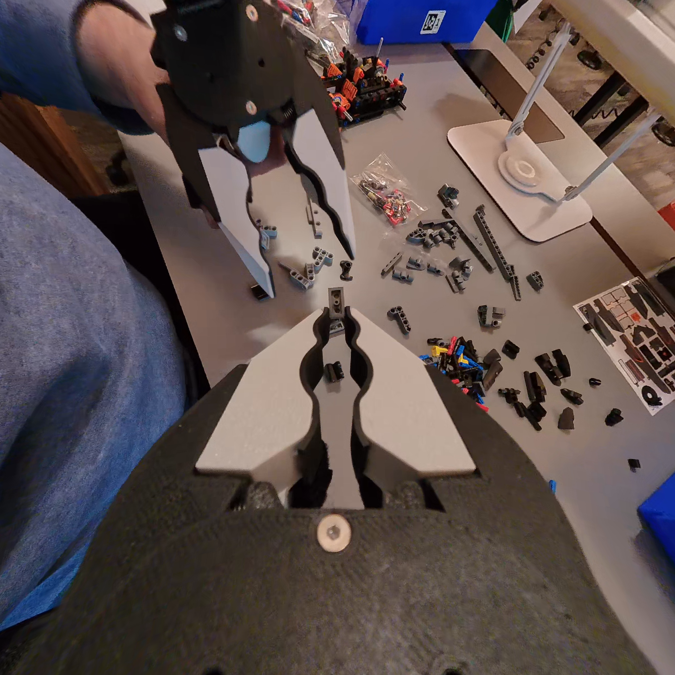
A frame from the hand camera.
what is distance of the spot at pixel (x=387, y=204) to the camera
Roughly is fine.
about 35 cm
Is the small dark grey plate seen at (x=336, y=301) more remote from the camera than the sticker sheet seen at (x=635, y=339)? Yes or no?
no
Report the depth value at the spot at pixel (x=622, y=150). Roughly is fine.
about 33 cm
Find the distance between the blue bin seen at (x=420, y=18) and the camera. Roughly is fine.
about 48 cm
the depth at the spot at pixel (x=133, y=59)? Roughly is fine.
about 19 cm
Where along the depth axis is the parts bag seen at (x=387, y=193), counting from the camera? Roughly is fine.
about 36 cm
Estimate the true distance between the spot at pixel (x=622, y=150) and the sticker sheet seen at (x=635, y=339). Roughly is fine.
about 23 cm
